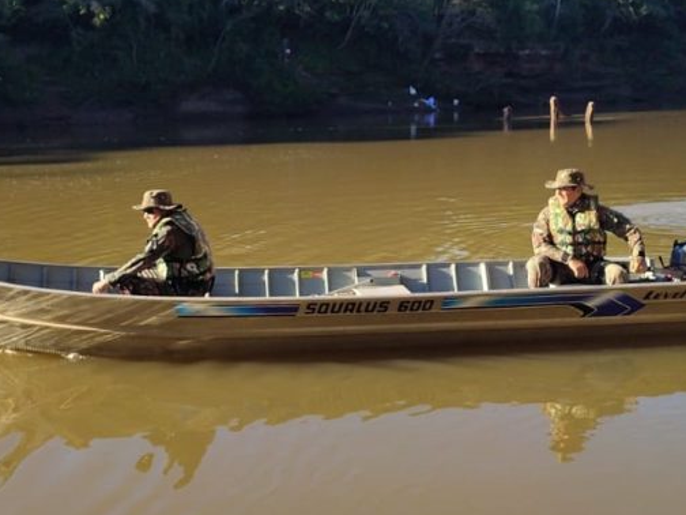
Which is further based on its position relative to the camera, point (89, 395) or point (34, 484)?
point (89, 395)

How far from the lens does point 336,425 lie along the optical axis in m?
6.94

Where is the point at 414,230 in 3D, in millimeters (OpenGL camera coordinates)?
(1099, 421, -14422)

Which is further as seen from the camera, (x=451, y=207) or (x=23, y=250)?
(x=451, y=207)

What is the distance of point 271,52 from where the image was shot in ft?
144

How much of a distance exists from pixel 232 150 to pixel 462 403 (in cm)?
2089

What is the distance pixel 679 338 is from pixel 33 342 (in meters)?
5.88

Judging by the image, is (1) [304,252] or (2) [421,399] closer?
(2) [421,399]

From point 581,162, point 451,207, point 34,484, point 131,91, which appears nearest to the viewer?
point 34,484

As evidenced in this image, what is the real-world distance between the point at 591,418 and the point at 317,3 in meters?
38.9

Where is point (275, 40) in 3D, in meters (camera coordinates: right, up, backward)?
(-3.26, 10.49, -44.10)

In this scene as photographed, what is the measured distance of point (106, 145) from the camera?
28.9 m

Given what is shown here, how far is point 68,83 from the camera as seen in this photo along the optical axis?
125ft

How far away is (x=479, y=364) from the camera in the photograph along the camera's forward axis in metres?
8.18

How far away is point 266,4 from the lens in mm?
42642

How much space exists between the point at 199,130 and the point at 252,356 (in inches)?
1108

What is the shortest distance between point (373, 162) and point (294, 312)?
16.6m

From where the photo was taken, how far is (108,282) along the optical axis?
792 centimetres

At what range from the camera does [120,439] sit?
6.66 meters

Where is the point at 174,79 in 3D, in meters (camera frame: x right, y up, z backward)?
(-7.45, 7.87, -40.40)

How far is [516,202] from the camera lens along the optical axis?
56.0 feet

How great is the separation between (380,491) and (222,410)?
1738 millimetres

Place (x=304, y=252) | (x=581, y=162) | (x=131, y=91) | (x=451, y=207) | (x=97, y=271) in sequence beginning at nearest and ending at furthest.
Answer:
(x=97, y=271) → (x=304, y=252) → (x=451, y=207) → (x=581, y=162) → (x=131, y=91)
